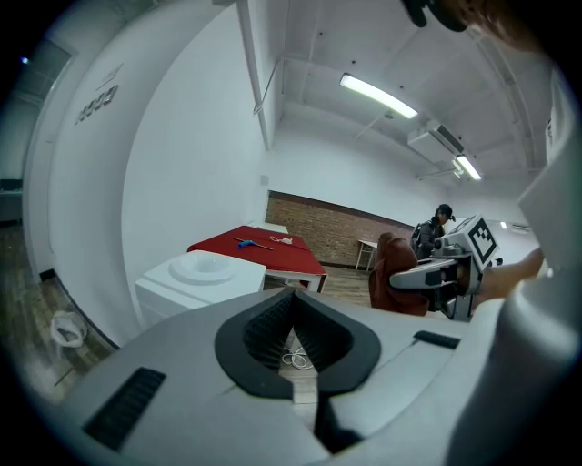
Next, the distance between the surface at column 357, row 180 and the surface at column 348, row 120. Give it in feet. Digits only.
4.1
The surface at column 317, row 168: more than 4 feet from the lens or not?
yes
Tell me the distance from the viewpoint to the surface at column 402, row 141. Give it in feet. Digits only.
7.3
